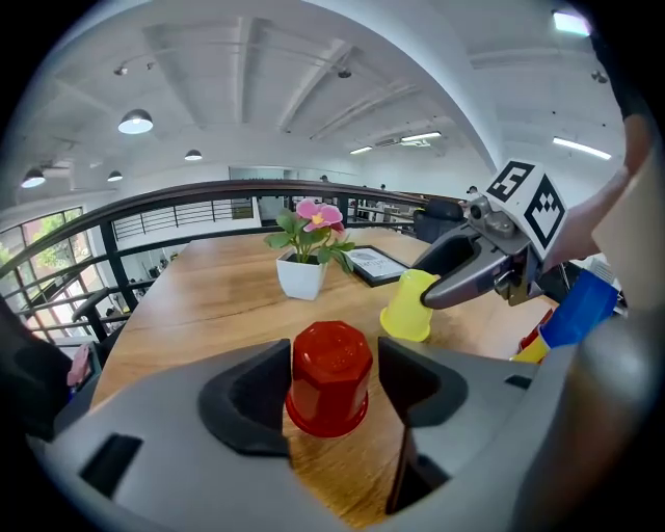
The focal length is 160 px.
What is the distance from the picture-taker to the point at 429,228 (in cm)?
114.3

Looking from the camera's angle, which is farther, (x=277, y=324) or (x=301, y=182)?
(x=301, y=182)

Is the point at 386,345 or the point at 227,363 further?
the point at 386,345

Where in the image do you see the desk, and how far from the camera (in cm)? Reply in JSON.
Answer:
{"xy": [198, 301], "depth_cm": 20.8}

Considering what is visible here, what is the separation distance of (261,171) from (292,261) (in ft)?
20.40

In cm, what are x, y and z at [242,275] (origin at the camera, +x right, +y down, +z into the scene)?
(-18.5, 2.4, 29.8)

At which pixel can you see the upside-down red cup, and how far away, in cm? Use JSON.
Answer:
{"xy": [330, 362], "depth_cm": 7.4}

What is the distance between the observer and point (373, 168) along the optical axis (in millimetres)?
5194

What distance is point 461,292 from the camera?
0.13m

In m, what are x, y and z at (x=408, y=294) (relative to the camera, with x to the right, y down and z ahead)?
(0.092, 0.036, 0.174)

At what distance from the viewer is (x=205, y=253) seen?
392mm

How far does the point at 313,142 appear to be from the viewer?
4.79m

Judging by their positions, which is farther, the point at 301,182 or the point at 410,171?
the point at 410,171

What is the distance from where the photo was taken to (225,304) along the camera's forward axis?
213 mm

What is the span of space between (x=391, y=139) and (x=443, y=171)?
5.933 feet

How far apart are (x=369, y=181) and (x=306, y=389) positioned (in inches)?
248.68

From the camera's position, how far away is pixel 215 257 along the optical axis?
37.0 cm

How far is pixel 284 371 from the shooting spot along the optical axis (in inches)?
2.90

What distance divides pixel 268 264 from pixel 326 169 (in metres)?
6.25
